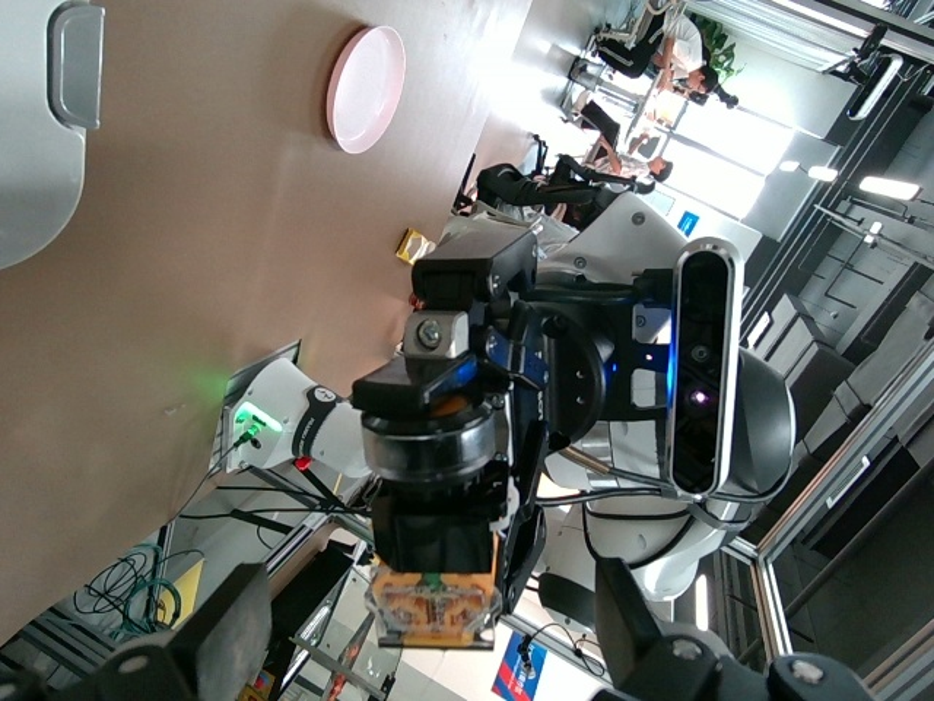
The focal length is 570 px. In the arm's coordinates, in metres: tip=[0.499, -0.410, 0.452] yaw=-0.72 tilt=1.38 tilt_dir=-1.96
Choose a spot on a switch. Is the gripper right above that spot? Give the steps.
Switch: pixel (76, 67)
Where the gripper would land: left of the image
Offset right in the image ≈ 0.122 m
Offset up in the image ≈ -0.069 m
Image right, in the arm's axes = (cos(yaw), sin(yaw)) = (cos(-0.72), sin(-0.72)) = (0.752, -0.659)
Image up, in the arm's axes = (-sin(yaw), cos(yaw)) = (0.659, 0.752)
Move = offset right × image right + offset up × image up = 0.122 × (0.752, -0.659) + (-0.069) × (0.659, 0.752) = (0.046, -0.132) m
Goal = tip + move = (0.499, -0.410) + (0.046, -0.132) = (0.545, -0.542) m
Length of the move = √(0.046² + (-0.132)²) = 0.140 m
Lined up (within 0.02 m)? 0.140 ≥ 0.02, so no
